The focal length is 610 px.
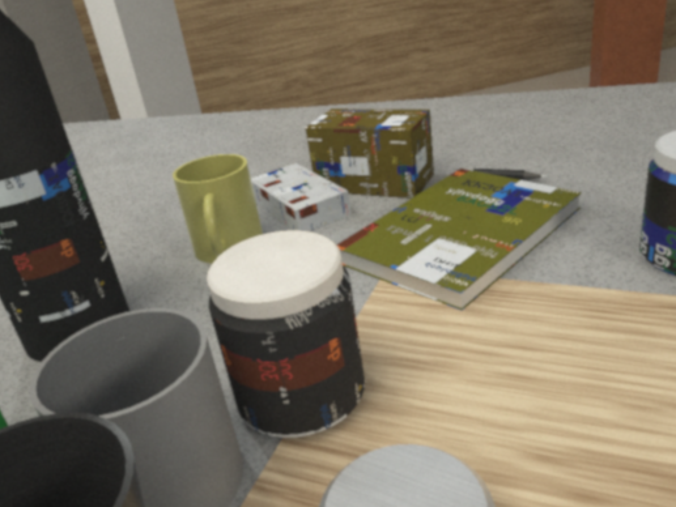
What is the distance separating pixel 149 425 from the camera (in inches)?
11.62

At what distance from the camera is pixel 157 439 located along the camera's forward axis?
0.30 meters

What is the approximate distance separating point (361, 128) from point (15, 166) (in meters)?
0.35

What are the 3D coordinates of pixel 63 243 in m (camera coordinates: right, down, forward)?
(-0.204, -0.008, 0.456)

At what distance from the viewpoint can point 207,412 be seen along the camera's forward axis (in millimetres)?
322

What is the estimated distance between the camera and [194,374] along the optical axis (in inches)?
12.17

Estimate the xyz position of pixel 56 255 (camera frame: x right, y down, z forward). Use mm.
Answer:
(-208, 1, 456)

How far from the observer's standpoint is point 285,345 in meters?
0.34

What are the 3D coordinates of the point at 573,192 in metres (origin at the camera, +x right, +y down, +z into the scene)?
(0.229, -0.060, 0.590)

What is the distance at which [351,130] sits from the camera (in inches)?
25.92

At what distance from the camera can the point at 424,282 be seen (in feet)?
1.63

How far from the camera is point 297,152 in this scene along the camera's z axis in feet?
2.79

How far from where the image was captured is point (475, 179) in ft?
2.12
